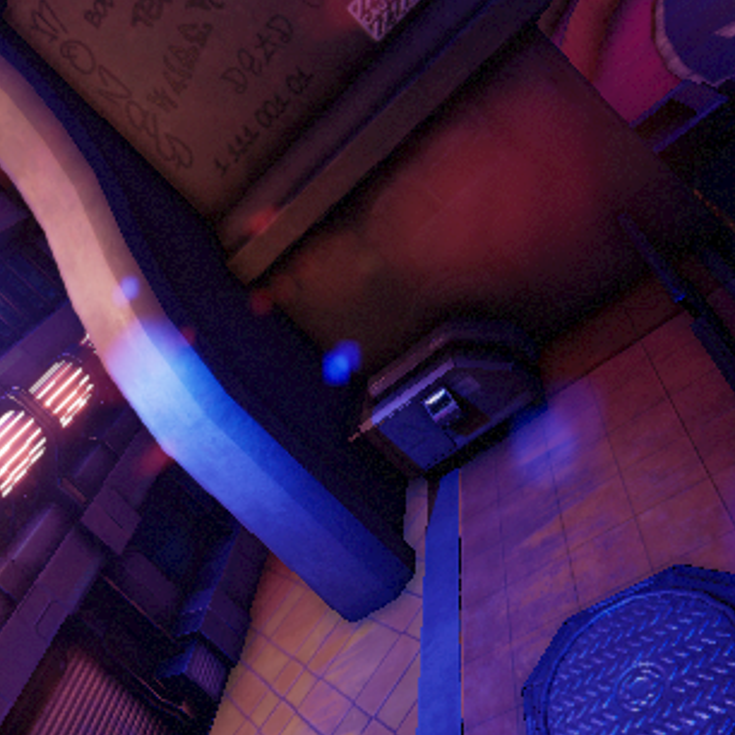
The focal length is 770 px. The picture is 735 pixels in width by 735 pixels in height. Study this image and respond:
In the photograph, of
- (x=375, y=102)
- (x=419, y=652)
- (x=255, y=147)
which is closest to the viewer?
(x=419, y=652)

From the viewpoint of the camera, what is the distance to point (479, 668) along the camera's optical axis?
24.4 ft

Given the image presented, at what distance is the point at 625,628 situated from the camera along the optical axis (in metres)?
6.49

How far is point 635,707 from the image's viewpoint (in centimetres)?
591

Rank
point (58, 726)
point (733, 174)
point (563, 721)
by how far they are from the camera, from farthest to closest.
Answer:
1. point (733, 174)
2. point (58, 726)
3. point (563, 721)

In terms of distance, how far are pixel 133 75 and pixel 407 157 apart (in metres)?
4.15

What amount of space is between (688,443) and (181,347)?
5.09m

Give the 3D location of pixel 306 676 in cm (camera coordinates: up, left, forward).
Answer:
(-362, 80, 934)

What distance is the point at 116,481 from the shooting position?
11127 millimetres

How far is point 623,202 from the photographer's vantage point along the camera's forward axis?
10.5 meters

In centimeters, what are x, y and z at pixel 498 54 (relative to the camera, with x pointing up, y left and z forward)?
(382, -151, 957)

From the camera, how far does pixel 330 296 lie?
37.4ft

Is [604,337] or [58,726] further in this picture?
[604,337]

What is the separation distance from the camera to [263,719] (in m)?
9.30

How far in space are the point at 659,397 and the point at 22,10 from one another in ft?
32.1

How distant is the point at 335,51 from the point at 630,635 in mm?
7734

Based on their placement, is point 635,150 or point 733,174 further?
point 733,174

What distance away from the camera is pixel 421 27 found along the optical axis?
391 inches

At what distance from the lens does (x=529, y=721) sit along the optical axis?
6522mm

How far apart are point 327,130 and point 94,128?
3374mm

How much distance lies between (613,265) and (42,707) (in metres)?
9.07

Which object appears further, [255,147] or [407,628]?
[255,147]

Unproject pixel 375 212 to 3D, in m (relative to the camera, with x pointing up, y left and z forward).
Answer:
(2.18, -0.05, 10.78)
